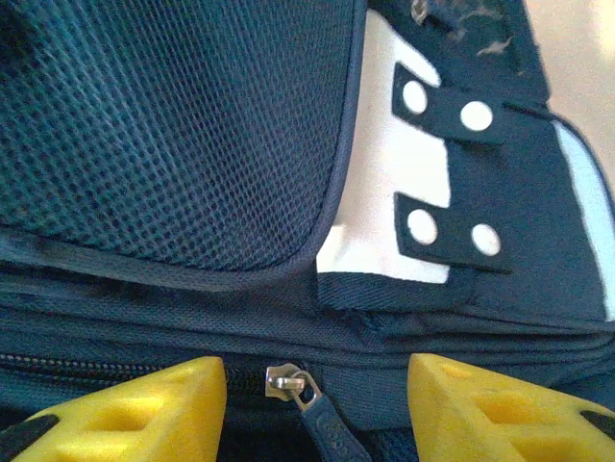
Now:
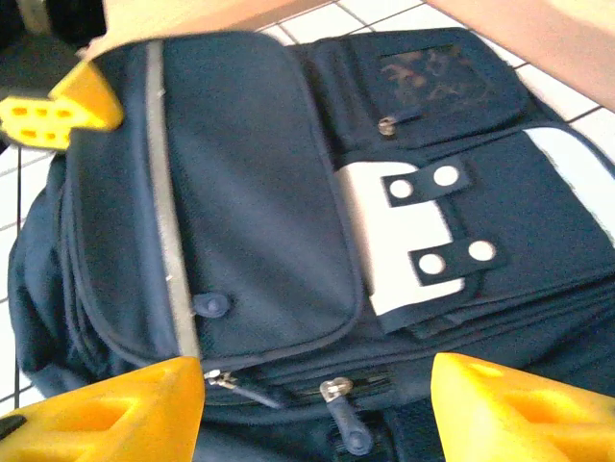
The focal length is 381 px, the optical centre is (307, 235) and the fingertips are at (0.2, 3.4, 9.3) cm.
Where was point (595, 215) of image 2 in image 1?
[596, 256]
